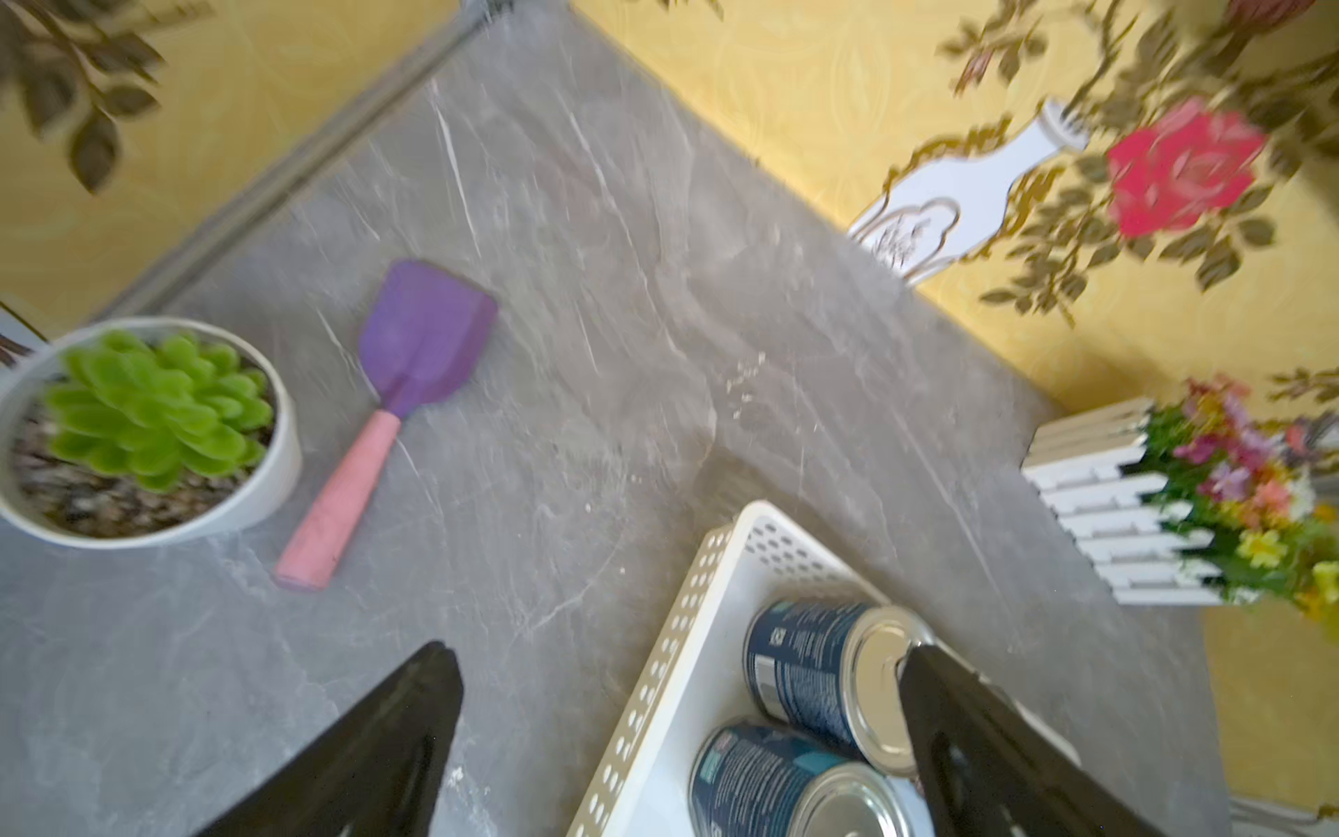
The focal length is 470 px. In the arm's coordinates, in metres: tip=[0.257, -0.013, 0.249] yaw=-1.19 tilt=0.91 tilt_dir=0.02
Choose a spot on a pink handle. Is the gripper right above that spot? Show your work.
Pink handle: at (304, 570)
Spot straight below the gripper: (518, 618)
Gap right in the image ≈ -0.114 m
Gap up in the image ≈ 0.024 m
Image right, in the arm's axes = (cos(yaw), sin(yaw)) = (cos(-1.19), sin(-1.19)) = (0.372, -0.928)
Image up, in the arm's axes = (-sin(yaw), cos(yaw)) = (0.928, 0.372)
Move = gap right × image right + gap up × image up = -0.114 × (0.372, -0.928) + 0.024 × (0.928, 0.372) = (-0.020, 0.115) m
New position = tip + move = (0.257, -0.013) + (-0.020, 0.115) = (0.237, 0.102) m
Distance to move = √((-0.020)² + 0.115²) = 0.117 m
Lined up (within 0.02 m)? 0.117 ≥ 0.02, so no
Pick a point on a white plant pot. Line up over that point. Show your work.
White plant pot: at (267, 489)
Spot straight below the gripper: (518, 618)
Gap right in the image ≈ -0.129 m
Gap up in the image ≈ 0.057 m
Image right, in the arm's axes = (cos(yaw), sin(yaw)) = (cos(-1.19), sin(-1.19)) = (0.372, -0.928)
Image up, in the arm's axes = (-sin(yaw), cos(yaw)) = (0.928, 0.372)
Move = gap right × image right + gap up × image up = -0.129 × (0.372, -0.928) + 0.057 × (0.928, 0.372) = (0.005, 0.141) m
New position = tip + move = (0.257, -0.013) + (0.005, 0.141) = (0.262, 0.128) m
Distance to move = √(0.005² + 0.141²) = 0.141 m
Already lined up (within 0.02 m)? 0.141 ≥ 0.02, so no
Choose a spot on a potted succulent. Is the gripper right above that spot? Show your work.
Potted succulent: at (150, 451)
Spot straight below the gripper: (518, 618)
Gap right in the image ≈ -0.152 m
Gap up in the image ≈ 0.060 m
Image right, in the arm's axes = (cos(yaw), sin(yaw)) = (cos(-1.19), sin(-1.19)) = (0.372, -0.928)
Image up, in the arm's axes = (-sin(yaw), cos(yaw)) = (0.928, 0.372)
Move = gap right × image right + gap up × image up = -0.152 × (0.372, -0.928) + 0.060 × (0.928, 0.372) = (-0.001, 0.163) m
New position = tip + move = (0.257, -0.013) + (-0.001, 0.163) = (0.256, 0.150) m
Distance to move = √((-0.001)² + 0.163²) = 0.163 m
Lined up (within 0.02 m)? 0.163 ≥ 0.02, so no
